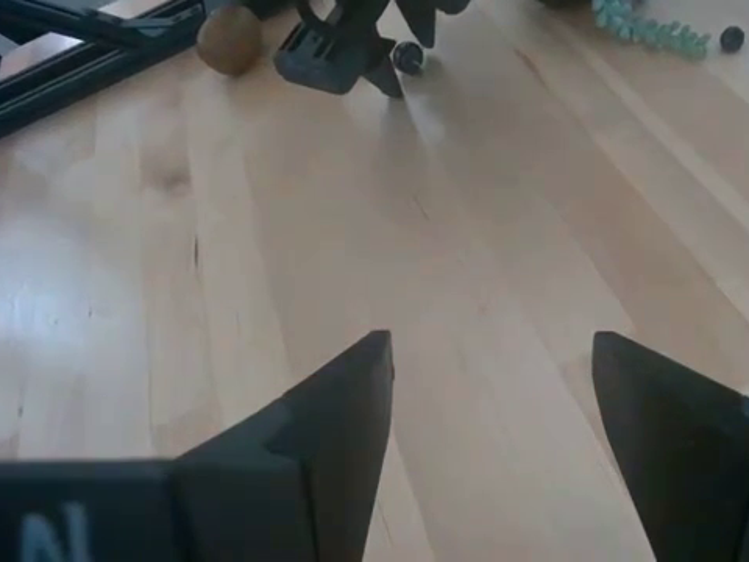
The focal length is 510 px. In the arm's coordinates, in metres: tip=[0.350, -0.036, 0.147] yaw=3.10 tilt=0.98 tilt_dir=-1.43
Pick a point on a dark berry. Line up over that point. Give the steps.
Dark berry: pixel (731, 39)
Where the gripper would land: (550, 502)
Gap right in the image: about 0.152 m
Gap up in the image: about 0.274 m
Image right, in the arm's axes = (cos(yaw), sin(yaw)) = (cos(3.10), sin(3.10)) = (-0.999, 0.042)
Image up, in the arm's axes = (-sin(yaw), cos(yaw)) = (-0.042, -0.999)
Move = gap right * image right + gap up * image up = 0.152 * (-0.999, 0.042) + 0.274 * (-0.042, -0.999) = (-0.163, -0.267) m
New position = tip + move = (0.350, -0.036) + (-0.163, -0.267) = (0.187, -0.303) m
Length of the move = sqrt((-0.163)^2 + (-0.267)^2) = 0.313 m
Lined up already (within 0.02 m)? 0.313 >= 0.02, so no
